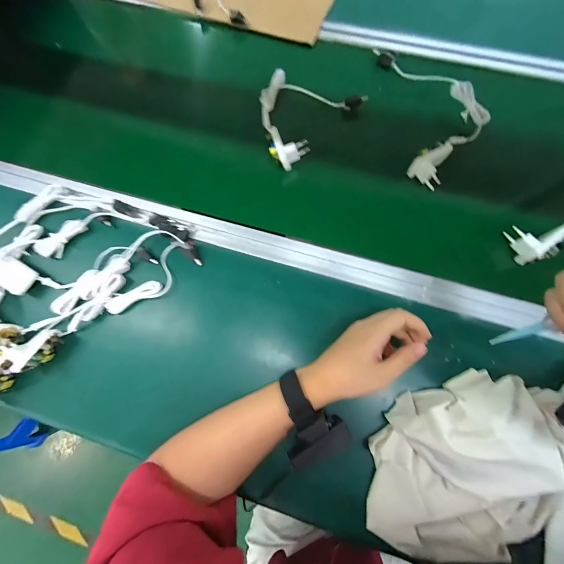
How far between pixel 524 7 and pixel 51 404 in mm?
1405

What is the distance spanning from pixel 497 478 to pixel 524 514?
7.9cm

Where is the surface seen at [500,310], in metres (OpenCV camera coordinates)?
(0.297, 0.039, 0.365)

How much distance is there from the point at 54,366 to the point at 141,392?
0.122m

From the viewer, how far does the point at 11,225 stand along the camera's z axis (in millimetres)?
410

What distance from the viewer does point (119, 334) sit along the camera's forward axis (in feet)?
1.321

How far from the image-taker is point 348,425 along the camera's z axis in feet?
1.085

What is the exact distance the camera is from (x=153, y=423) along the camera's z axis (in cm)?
42.5

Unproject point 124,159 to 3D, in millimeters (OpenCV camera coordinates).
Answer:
(-490, -382, 838)

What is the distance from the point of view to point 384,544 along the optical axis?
0.999 ft

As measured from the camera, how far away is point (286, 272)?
0.386m

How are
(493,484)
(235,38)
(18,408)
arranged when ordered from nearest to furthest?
1. (493,484)
2. (18,408)
3. (235,38)

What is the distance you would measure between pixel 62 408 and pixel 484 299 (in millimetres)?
616

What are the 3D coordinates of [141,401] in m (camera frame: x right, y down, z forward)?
(-0.220, 0.187, 0.420)

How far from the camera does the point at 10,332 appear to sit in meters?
0.364

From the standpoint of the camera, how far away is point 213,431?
0.999ft

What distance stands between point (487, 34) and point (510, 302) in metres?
0.945

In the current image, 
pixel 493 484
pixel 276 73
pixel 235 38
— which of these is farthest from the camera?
pixel 235 38

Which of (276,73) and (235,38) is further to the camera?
(235,38)

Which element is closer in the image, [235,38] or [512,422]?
[512,422]

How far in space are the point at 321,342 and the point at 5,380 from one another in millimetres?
422

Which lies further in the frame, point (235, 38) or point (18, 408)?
point (235, 38)

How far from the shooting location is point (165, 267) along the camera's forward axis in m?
0.393
